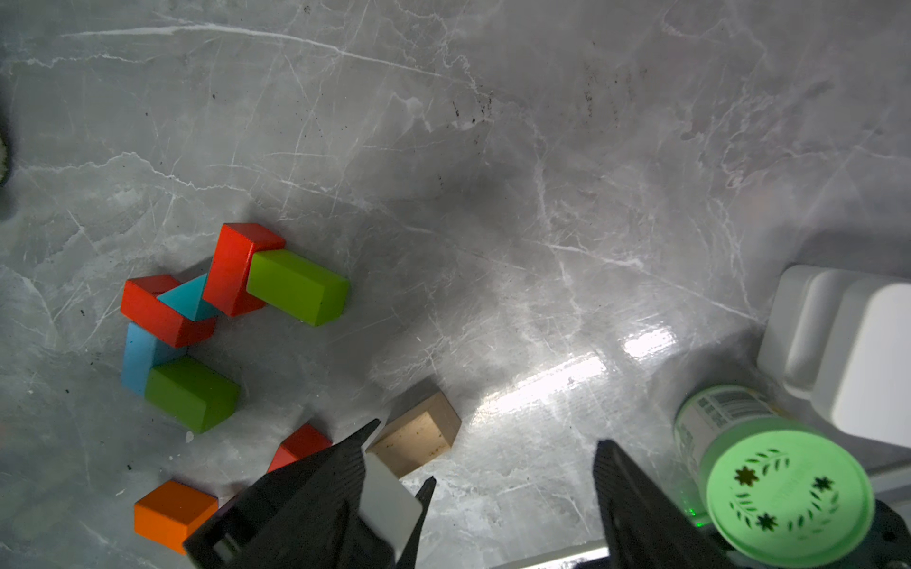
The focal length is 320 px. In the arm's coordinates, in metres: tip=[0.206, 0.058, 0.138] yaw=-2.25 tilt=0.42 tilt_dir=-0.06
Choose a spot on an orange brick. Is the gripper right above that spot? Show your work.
Orange brick: pixel (172, 512)
Spot straight below the gripper: (513, 332)
Error right in the image ≈ -0.306 m
Error up in the image ≈ -0.176 m
Image right, in the arm's axes = (cos(yaw), sin(yaw)) = (cos(-2.25), sin(-2.25)) = (-0.628, -0.778)
Image up, in the arm's axes = (-sin(yaw), cos(yaw)) = (0.778, -0.628)
Move = error right × image right + error up × image up = -0.306 × (-0.628, -0.778) + (-0.176) × (0.778, -0.628) = (0.055, 0.349) m
New position = tip + move = (0.206, 0.058) + (0.055, 0.349) = (0.261, 0.407) m
Length of the move = √(0.055² + 0.349²) = 0.353 m
Lined up (within 0.02 m)? 0.353 ≥ 0.02, so no
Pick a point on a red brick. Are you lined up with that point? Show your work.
Red brick: pixel (300, 444)
Spot straight below the gripper: (513, 332)
Error right in the image ≈ -0.166 m
Error up in the image ≈ -0.094 m
Image right, in the arm's axes = (cos(yaw), sin(yaw)) = (cos(-2.25), sin(-2.25)) = (-0.628, -0.778)
Image up, in the arm's axes = (-sin(yaw), cos(yaw)) = (0.778, -0.628)
Move = error right × image right + error up × image up = -0.166 × (-0.628, -0.778) + (-0.094) × (0.778, -0.628) = (0.031, 0.188) m
New position = tip + move = (0.206, 0.058) + (0.031, 0.188) = (0.237, 0.246) m
Length of the move = √(0.031² + 0.188²) = 0.191 m
Lined up (within 0.02 m)? 0.191 ≥ 0.02, so no
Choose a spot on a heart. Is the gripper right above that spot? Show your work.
Heart: pixel (193, 300)
Spot straight below the gripper: (513, 332)
Error right in the image ≈ -0.247 m
Error up in the image ≈ 0.014 m
Image right, in the arm's axes = (cos(yaw), sin(yaw)) = (cos(-2.25), sin(-2.25)) = (-0.628, -0.778)
Image up, in the arm's axes = (-sin(yaw), cos(yaw)) = (0.778, -0.628)
Move = error right × image right + error up × image up = -0.247 × (-0.628, -0.778) + 0.014 × (0.778, -0.628) = (0.166, 0.183) m
New position = tip + move = (0.206, 0.058) + (0.166, 0.183) = (0.372, 0.241) m
Length of the move = √(0.166² + 0.183²) = 0.247 m
Lined up (within 0.02 m)? 0.247 ≥ 0.02, so no
